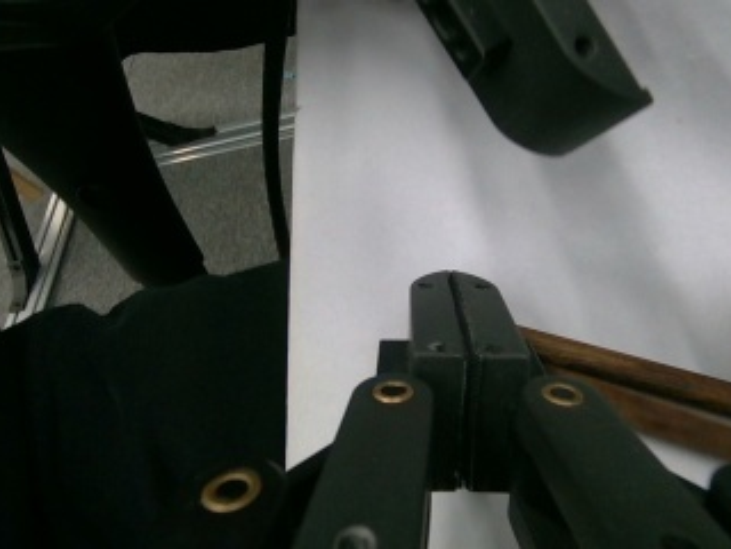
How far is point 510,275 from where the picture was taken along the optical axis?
0.359 feet

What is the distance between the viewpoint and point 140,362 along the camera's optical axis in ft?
0.703

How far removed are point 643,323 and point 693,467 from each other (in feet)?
0.089

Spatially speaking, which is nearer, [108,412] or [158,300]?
[108,412]

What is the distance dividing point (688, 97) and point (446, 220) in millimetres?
84

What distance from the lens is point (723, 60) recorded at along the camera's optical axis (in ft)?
0.472

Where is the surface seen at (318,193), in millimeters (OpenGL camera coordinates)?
(-13, 24, -147)

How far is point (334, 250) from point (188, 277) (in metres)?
0.310

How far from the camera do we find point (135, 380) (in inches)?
8.31

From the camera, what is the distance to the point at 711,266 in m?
0.097

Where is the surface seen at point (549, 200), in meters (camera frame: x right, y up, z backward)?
(0.047, 0.019, -0.124)

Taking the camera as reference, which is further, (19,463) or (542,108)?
(19,463)

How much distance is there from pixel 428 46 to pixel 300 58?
4.7cm

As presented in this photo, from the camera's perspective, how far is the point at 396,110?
0.161 meters

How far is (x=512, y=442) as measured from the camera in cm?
6.8

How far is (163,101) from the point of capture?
130.0 cm

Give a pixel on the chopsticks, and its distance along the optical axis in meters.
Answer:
(718, 396), 0.082 meters

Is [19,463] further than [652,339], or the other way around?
[19,463]
